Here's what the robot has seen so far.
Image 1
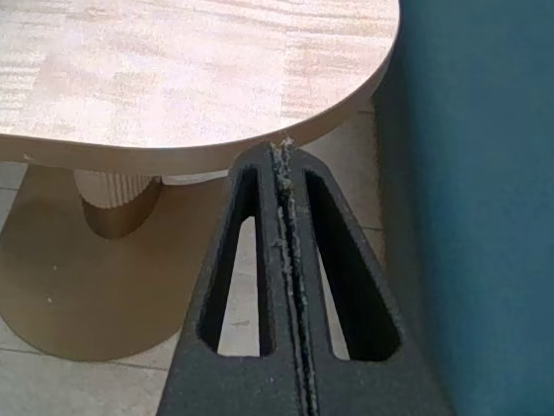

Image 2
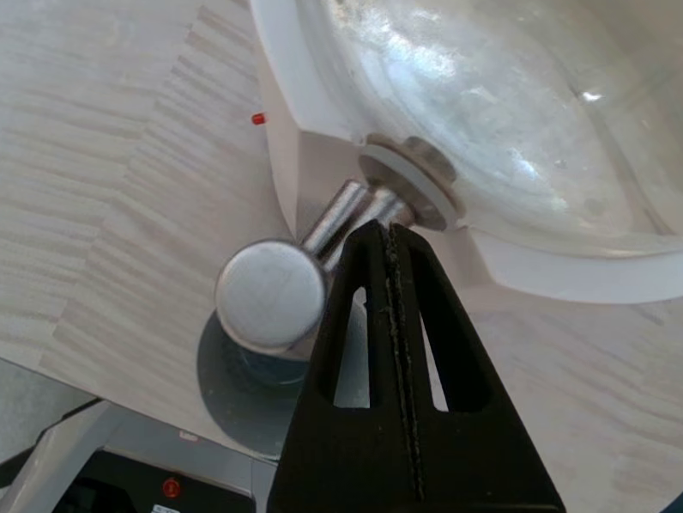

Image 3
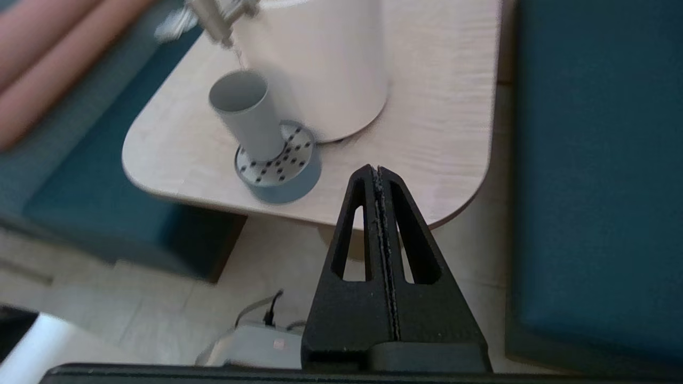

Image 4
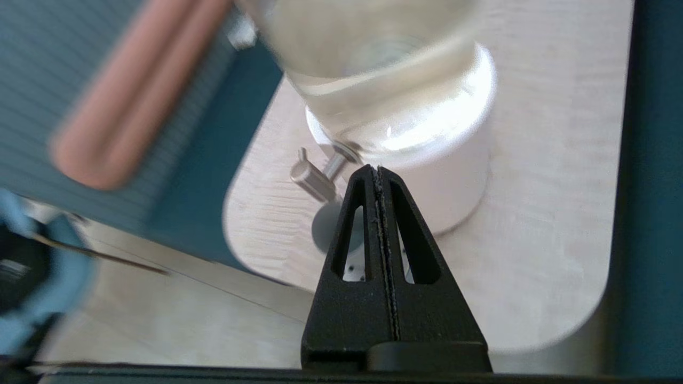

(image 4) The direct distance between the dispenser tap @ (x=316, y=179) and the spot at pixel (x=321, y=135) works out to 5.8 centimetres.
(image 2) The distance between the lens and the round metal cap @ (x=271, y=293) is 10.7 centimetres.
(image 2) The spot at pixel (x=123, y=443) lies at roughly 86.1 centimetres from the camera.
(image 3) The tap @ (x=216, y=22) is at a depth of 35.8 centimetres.
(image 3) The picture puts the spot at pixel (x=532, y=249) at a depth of 70.9 centimetres.
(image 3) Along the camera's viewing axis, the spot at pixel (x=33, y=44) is 97.6 centimetres out.
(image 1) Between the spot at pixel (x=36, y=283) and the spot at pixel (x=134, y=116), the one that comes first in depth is the spot at pixel (x=134, y=116).
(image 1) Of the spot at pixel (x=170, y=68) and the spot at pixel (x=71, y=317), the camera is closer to the spot at pixel (x=170, y=68).
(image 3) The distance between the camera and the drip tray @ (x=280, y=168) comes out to 48.0 centimetres.
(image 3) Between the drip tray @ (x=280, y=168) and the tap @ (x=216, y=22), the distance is 19.4 centimetres.
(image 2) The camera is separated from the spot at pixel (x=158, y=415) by 36.4 centimetres.
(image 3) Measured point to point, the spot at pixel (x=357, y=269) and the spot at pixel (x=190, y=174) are 79.3 centimetres apart.
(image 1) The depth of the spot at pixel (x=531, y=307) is 61.4 centimetres.
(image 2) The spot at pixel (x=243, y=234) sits 37.7 centimetres from the camera.
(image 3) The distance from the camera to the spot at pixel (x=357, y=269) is 122.5 centimetres.
